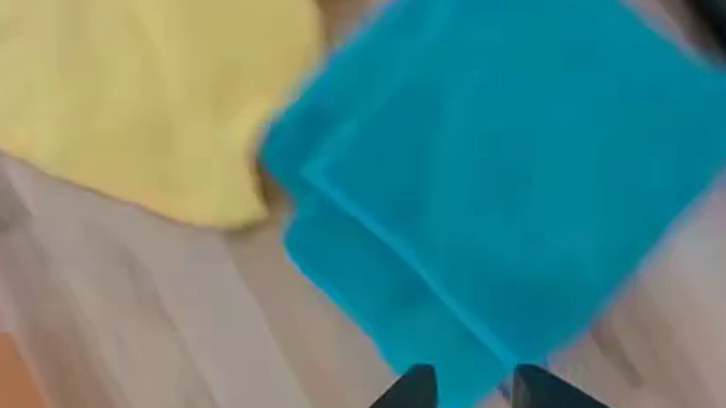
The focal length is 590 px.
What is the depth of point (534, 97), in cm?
23.1
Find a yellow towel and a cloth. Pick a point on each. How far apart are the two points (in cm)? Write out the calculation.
Yellow towel: at (115, 64), depth ≈ 29.7 cm
Cloth: at (494, 151), depth ≈ 23.5 cm
Offset in the image plane ≈ 19.4 cm
Depth offset = 29.7 - 23.5 = 6.2 cm
Distance = √(offset in the image plane² + depth offset²) = √(19.4² + 6.2²) = 20.4 cm
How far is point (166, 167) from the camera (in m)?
0.29
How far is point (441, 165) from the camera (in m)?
0.24
